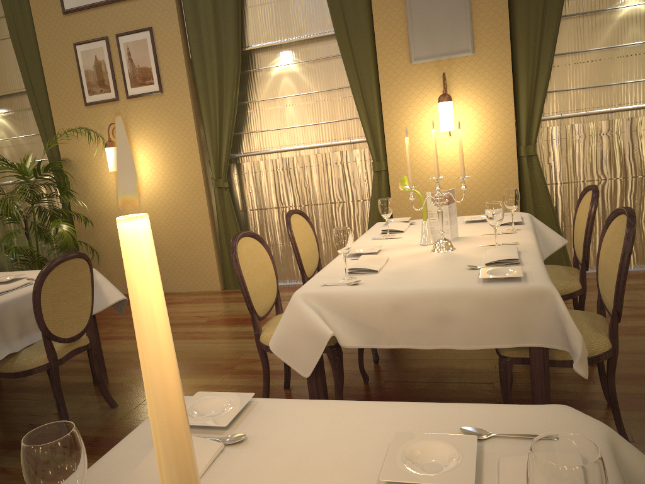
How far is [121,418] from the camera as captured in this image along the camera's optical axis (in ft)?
10.1

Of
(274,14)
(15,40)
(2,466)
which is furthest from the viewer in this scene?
(15,40)

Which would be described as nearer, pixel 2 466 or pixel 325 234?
pixel 2 466

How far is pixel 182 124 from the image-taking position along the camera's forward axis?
5.45m

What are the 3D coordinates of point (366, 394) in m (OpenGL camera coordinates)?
(0.24, -0.82, -3.01)

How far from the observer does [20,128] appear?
631 cm

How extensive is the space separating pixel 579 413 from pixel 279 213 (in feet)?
14.9

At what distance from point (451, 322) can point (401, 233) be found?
131 centimetres

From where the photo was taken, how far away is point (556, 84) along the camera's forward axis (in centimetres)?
464

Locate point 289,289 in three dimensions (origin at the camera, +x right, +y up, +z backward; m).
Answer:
(-0.32, -0.46, -5.41)

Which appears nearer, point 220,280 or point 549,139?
point 549,139

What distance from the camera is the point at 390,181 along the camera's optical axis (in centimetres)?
497

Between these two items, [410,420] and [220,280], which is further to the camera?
[220,280]

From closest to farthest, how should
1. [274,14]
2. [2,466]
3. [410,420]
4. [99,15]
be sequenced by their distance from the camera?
1. [410,420]
2. [2,466]
3. [274,14]
4. [99,15]

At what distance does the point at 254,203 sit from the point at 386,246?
2.77 meters

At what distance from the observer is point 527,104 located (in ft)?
14.9

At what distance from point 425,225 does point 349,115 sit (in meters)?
2.49

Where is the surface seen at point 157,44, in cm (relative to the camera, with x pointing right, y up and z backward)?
(-158, 189, -536)

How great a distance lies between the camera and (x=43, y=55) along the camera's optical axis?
5759 millimetres

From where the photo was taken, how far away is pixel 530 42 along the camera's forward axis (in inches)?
175

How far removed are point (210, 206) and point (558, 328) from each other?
163 inches

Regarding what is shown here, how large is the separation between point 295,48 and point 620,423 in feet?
13.6

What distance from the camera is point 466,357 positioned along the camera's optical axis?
11.0ft
